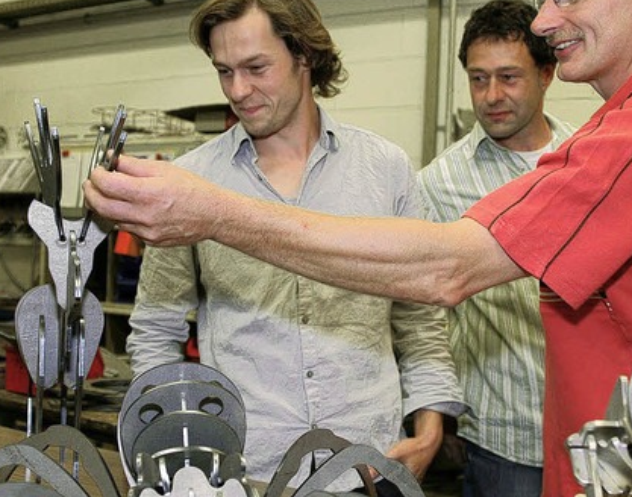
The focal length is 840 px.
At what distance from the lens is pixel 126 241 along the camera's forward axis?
11.3 ft

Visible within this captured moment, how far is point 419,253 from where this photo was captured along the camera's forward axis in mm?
1014

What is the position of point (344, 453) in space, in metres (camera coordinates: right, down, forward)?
(0.03, 0.22, 0.89)

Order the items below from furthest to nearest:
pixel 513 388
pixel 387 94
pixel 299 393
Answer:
pixel 387 94
pixel 513 388
pixel 299 393

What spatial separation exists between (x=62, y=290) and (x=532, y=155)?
123 cm

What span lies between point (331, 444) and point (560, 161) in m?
0.43

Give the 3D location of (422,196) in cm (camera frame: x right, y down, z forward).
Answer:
(23, -11, 178)

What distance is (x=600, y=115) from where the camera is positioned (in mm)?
1036

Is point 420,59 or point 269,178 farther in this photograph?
point 420,59

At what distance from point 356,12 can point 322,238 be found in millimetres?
2730

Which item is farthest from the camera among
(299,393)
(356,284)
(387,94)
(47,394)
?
(387,94)

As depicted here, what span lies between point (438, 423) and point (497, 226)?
2.08 feet

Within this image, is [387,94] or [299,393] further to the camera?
[387,94]

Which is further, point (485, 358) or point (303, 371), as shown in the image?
point (485, 358)

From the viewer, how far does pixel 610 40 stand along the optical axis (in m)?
1.11

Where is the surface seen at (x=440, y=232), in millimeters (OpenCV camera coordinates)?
(153, -20, 1023)

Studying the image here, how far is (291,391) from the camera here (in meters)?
1.41

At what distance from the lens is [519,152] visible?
1931 mm

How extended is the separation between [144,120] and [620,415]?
12.2ft

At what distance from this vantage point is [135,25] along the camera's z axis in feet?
14.1

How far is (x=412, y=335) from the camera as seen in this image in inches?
62.9

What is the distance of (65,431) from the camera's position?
954 millimetres

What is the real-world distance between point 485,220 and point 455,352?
978 millimetres
